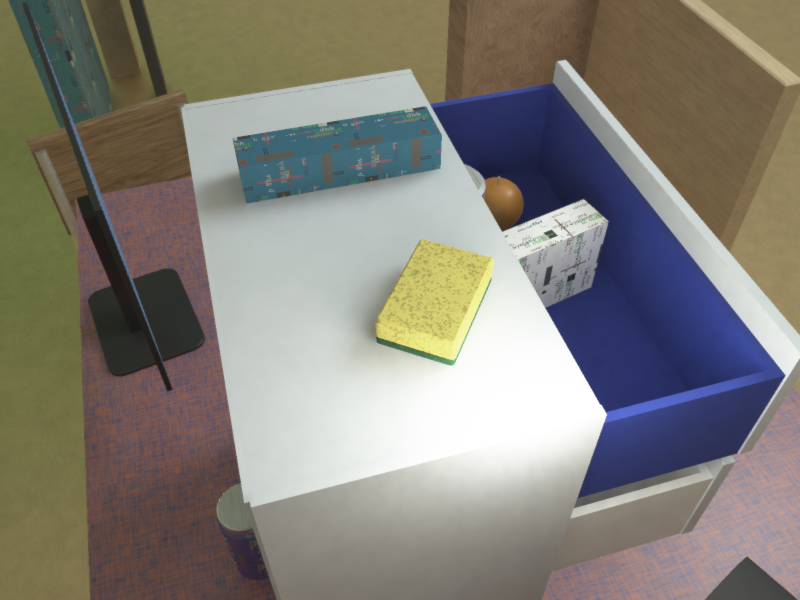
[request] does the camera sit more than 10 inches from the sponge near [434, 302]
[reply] Yes
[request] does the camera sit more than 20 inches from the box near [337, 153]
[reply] Yes
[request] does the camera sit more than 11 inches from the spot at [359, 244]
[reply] Yes
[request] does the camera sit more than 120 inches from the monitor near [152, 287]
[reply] No
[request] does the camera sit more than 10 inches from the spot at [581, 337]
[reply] Yes
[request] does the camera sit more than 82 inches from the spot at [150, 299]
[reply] No
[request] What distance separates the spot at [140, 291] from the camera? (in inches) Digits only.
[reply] 55.0
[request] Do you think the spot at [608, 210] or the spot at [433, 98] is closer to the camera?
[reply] spot at [608, 210]
